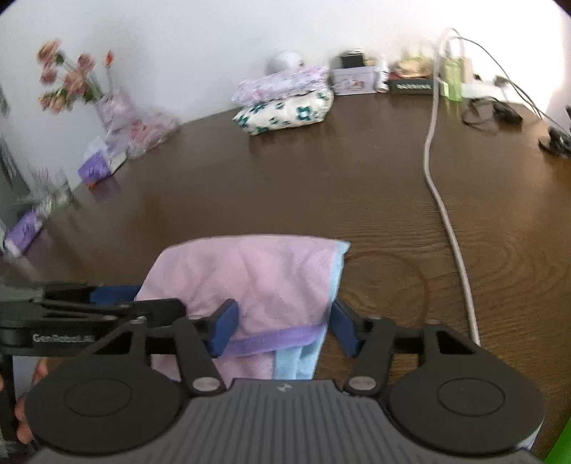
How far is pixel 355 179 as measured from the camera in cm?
27.3

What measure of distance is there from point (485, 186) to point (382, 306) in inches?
7.04

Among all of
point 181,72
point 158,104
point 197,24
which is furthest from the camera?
point 158,104

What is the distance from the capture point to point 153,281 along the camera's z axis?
0.204m

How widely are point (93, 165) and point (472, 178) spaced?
88.6 cm

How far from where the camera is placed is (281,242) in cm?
19.5

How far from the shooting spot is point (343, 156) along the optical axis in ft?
1.037

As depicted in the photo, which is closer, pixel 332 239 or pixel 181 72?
pixel 332 239

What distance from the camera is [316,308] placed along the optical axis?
14.5cm

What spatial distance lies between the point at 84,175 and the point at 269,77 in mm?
650

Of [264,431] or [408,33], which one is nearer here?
[264,431]

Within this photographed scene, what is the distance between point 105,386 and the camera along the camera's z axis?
0.152ft

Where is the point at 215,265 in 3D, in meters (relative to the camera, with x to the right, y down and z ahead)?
(-0.054, 0.017, 0.196)

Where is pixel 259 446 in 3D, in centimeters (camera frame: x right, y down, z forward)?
(-0.5, 3.7, 3.8)

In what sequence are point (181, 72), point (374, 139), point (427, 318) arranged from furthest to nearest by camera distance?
point (181, 72) > point (374, 139) > point (427, 318)

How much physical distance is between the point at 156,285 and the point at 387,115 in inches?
16.63

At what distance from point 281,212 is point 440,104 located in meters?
0.399

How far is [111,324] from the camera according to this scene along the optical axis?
0.120 meters

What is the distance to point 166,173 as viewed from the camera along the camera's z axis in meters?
0.459

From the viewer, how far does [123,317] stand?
5.24 inches

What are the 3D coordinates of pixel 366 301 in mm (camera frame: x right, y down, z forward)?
(53, 39, 169)

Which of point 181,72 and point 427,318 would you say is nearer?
point 427,318

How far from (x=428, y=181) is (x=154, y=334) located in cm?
26.2
